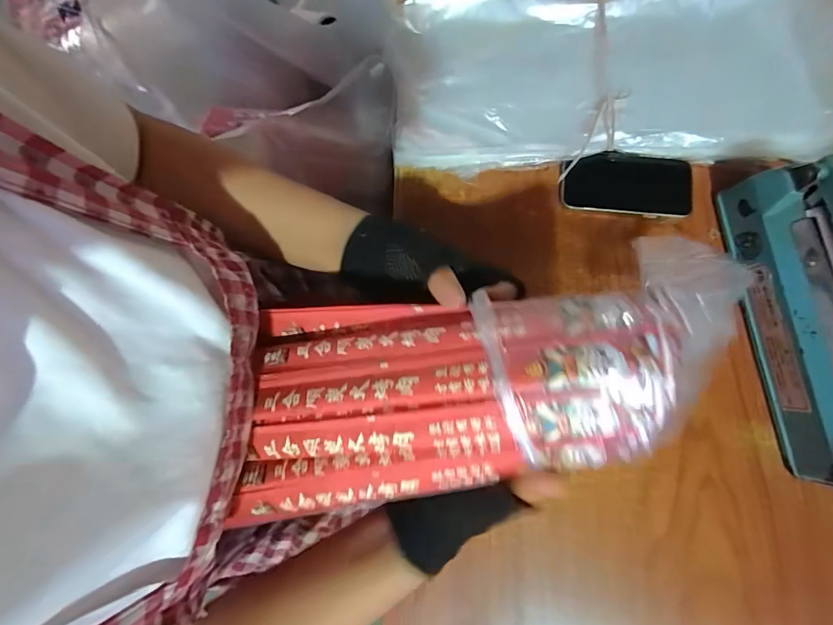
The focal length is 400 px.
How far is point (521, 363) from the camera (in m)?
0.23
